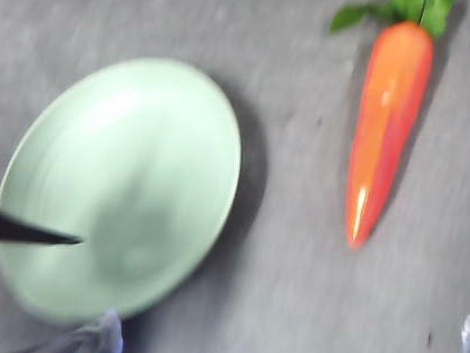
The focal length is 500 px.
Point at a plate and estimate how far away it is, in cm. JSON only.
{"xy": [120, 177], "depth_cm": 39.0}
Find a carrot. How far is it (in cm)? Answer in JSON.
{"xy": [385, 111], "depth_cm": 30.8}
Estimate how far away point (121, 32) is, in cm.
44.6
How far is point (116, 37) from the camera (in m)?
0.45
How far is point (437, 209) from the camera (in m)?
0.31
